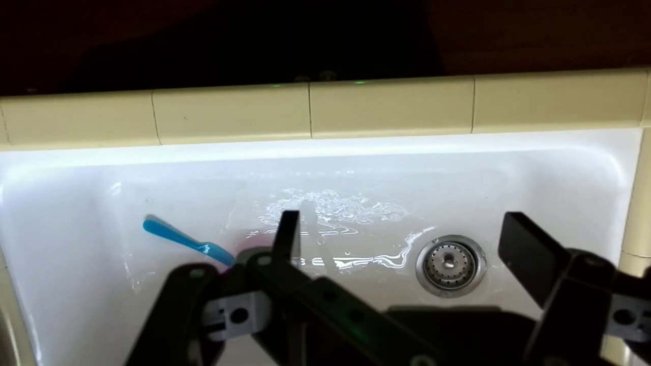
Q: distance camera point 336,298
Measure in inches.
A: 3.6
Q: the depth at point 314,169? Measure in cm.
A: 56.0
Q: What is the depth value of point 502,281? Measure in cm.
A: 60.7
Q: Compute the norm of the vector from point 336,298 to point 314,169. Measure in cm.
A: 47.3
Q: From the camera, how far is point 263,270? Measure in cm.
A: 11.0
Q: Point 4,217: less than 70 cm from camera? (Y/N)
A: Y
